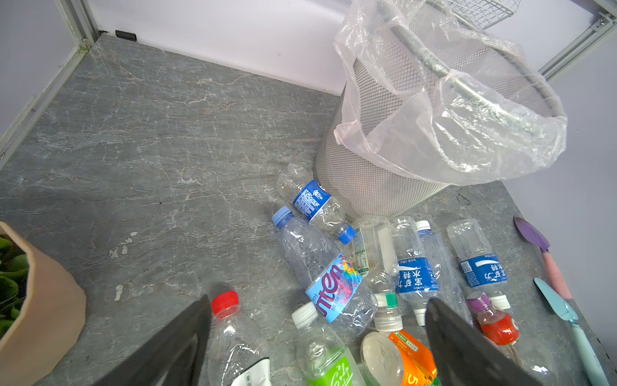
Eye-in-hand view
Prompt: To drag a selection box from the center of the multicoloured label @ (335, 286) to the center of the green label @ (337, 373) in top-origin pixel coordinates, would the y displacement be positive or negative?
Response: positive

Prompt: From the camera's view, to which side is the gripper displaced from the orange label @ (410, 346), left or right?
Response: left

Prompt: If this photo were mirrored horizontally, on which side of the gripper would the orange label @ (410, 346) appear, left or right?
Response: left

